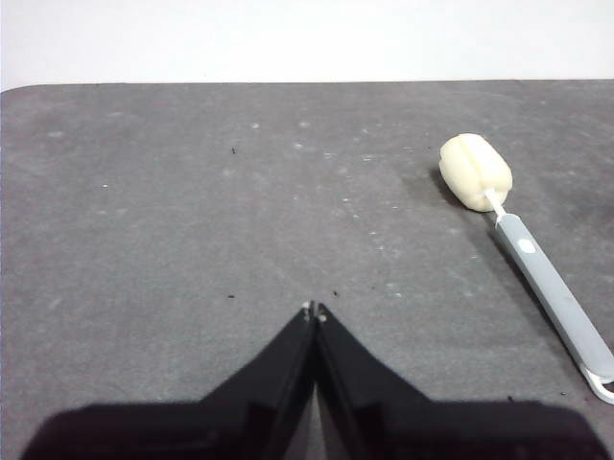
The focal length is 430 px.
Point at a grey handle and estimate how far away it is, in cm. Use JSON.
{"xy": [577, 330], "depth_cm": 26.6}
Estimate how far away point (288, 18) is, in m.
0.671
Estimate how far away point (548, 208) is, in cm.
41.8
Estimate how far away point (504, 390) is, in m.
0.245
